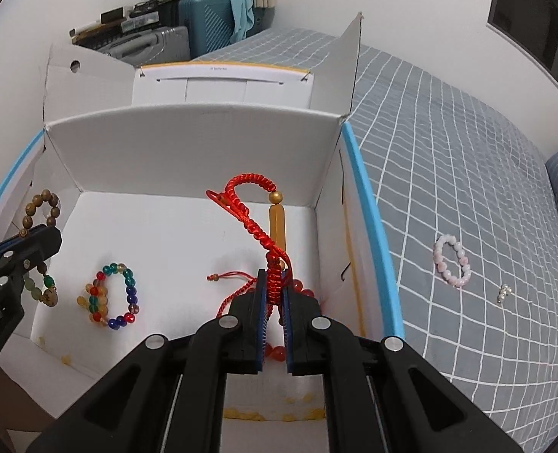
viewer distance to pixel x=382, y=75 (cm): 63
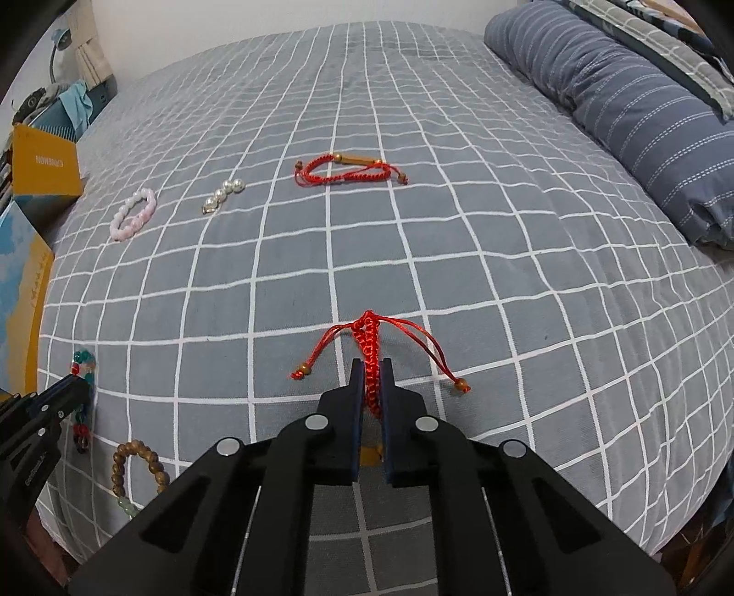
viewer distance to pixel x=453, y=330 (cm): 15
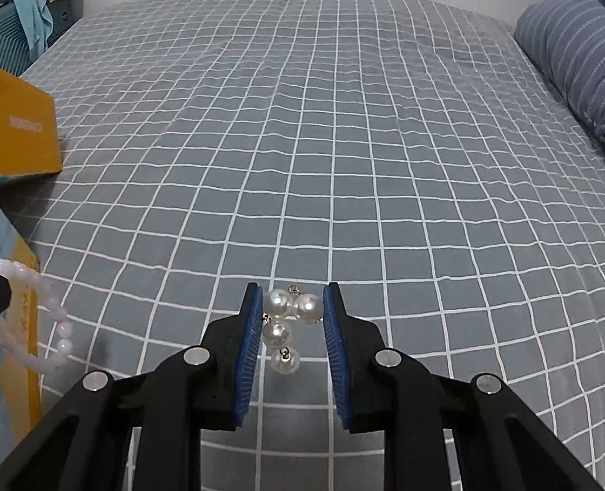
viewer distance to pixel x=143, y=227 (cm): 32
